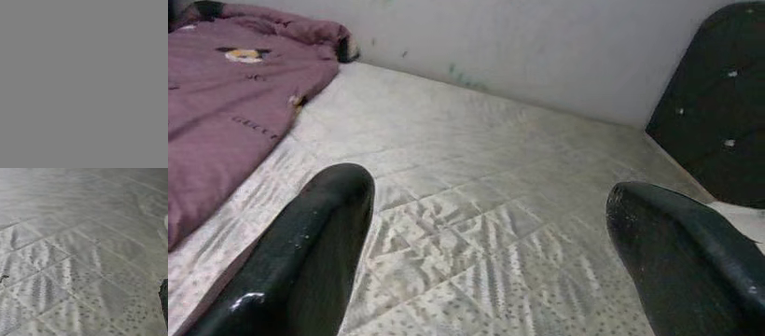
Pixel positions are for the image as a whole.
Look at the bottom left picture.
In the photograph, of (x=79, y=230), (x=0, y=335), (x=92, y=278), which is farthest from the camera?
(x=79, y=230)

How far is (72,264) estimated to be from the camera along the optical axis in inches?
27.37

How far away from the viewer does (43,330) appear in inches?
20.56

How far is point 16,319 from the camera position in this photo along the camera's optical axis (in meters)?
0.53

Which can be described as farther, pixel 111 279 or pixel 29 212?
pixel 29 212

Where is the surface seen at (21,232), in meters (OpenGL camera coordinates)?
(-0.167, 0.051, -0.770)

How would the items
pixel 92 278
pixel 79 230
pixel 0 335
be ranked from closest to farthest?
pixel 0 335, pixel 92 278, pixel 79 230

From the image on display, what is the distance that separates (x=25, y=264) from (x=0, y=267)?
0.06 meters

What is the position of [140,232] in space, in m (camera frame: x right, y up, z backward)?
(0.163, 0.056, -0.867)

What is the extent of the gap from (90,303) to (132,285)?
4.77 inches

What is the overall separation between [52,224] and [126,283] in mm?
286

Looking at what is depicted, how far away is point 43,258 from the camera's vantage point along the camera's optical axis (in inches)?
27.40

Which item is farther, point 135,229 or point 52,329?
point 135,229

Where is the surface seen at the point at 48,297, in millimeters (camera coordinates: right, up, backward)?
(-73, -94, -592)

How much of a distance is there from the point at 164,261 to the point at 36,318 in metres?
0.38

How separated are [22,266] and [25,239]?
0.353ft

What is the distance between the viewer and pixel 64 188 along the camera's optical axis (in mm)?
1027

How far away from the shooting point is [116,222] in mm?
888

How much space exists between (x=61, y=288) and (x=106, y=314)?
0.11 meters

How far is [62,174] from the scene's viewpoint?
44.62 inches

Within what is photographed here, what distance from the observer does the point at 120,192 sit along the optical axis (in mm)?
1068

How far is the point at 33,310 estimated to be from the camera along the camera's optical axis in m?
0.56

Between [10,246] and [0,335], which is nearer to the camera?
[0,335]
